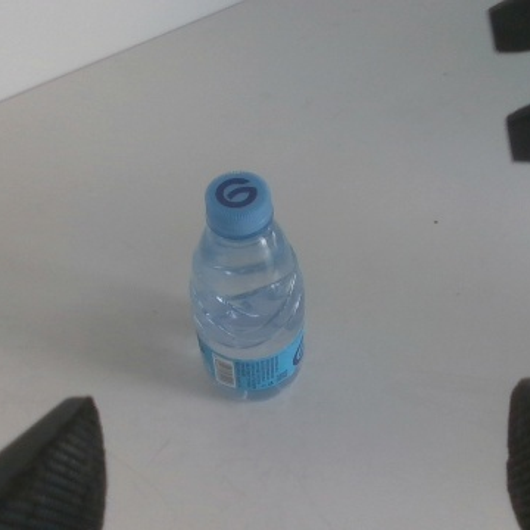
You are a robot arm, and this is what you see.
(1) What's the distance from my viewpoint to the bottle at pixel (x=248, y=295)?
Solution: ~33.8 cm
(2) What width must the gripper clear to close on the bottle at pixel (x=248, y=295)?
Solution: ~6.2 cm
